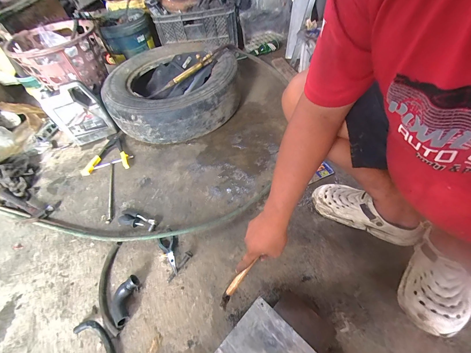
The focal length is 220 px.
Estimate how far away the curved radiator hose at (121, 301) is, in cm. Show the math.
Edges: (134, 275), (115, 327)
Actual span across the view ~ 15.5 cm
Apparent span = sqrt((134 - 115)**2 + (327 - 275)**2) = 55 px
Distance = focal length * actual span / apparent span = 220 * 15.5 / 55 = 62.0 cm
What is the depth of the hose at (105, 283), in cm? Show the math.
Edges: (115, 242), (113, 336)
Actual span across the view ~ 27.3 cm
Apparent span = sqrt((115 - 113)**2 + (336 - 242)**2) = 94 px
Distance = focal length * actual span / apparent span = 220 * 27.3 / 94 = 63.9 cm
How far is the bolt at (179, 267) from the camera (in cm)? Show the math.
Edges: (191, 251), (167, 280)
Actual span across the view ~ 11.3 cm
Apparent span = sqrt((191 - 167)**2 + (280 - 251)**2) = 38 px
Distance = focal length * actual span / apparent span = 220 * 11.3 / 38 = 65.4 cm
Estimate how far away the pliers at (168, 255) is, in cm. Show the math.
Edges: (171, 235), (175, 275)
Actual span across the view ~ 12.6 cm
Apparent span = sqrt((175 - 171)**2 + (275 - 235)**2) = 40 px
Distance = focal length * actual span / apparent span = 220 * 12.6 / 40 = 69.3 cm
